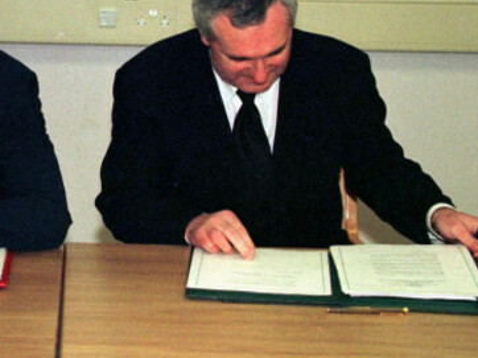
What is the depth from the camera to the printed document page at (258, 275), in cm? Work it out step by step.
Edges: (188, 269), (330, 273)
Real size across the line of sight ≈ 32.1 cm
Apparent size = √((330 − 188)² + (273 − 269)²) = 142 px
Focal length ≈ 920 px
Distance from the camera = focal length × real size / apparent size = 920 × 32.1 / 142 = 208.0 cm
